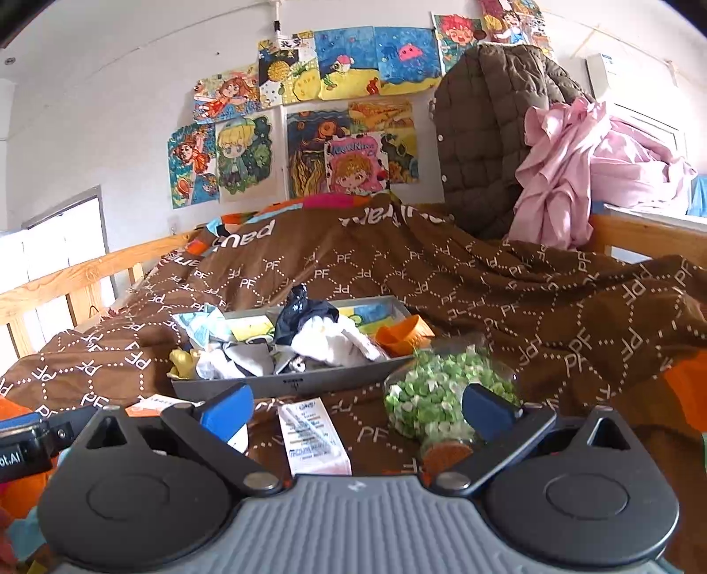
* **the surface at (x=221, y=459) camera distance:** 2.4 inches
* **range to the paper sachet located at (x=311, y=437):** 11.7 inches
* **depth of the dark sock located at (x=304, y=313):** 16.8 inches
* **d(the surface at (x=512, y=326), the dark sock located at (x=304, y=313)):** 11.8 inches
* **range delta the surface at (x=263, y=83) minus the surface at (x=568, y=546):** 42.5 inches
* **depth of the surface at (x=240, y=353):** 16.2 inches
